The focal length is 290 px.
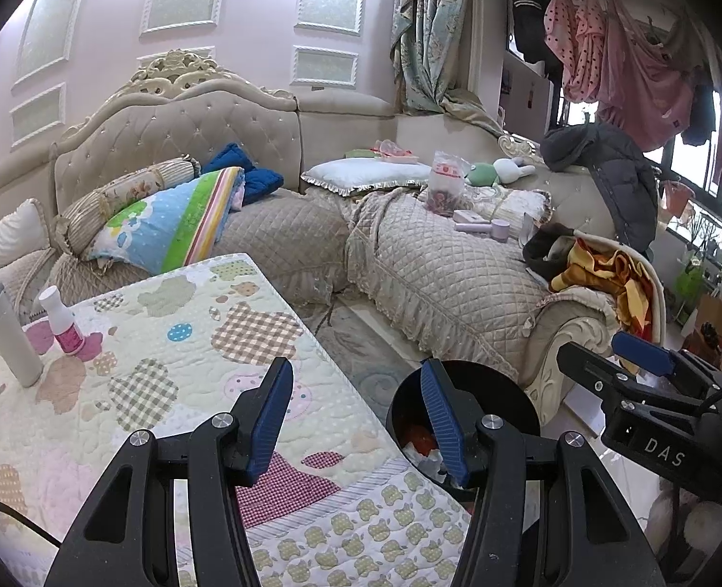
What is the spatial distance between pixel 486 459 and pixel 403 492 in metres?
0.20

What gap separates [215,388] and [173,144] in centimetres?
136.6

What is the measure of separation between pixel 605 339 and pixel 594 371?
56.0cm

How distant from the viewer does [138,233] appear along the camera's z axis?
763 mm

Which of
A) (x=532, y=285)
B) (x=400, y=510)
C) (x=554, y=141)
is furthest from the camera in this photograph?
(x=554, y=141)

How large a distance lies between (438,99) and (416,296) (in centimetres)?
127.2

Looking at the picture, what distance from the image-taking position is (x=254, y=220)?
3.438 feet

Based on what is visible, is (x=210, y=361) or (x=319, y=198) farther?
(x=319, y=198)

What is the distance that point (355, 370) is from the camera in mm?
991

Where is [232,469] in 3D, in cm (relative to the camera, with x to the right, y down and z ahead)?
(-3.4, 4.7, 6.2)

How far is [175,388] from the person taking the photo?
0.958 feet

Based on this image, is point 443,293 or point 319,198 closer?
point 443,293

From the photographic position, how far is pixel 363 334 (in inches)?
45.27

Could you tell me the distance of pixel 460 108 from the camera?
4.517 ft

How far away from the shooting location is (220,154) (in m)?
1.21

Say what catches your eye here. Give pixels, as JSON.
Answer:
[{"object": "thin black cable", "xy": [22, 520]}]

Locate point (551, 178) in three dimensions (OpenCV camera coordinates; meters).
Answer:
(0.875, -0.527, 1.067)

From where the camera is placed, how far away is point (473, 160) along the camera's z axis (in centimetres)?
142.2
